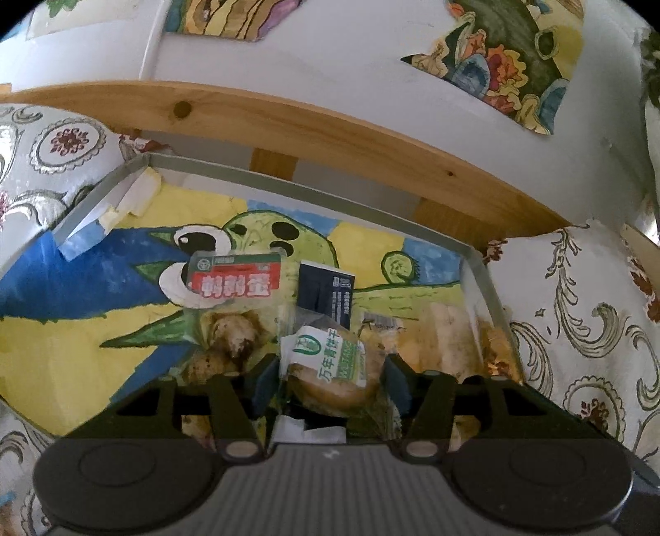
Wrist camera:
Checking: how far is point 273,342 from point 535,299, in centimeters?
23.5

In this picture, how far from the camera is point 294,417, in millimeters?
151

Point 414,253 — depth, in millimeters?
295

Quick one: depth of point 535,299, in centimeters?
24.1

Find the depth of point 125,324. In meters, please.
0.164

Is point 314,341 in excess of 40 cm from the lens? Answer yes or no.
no

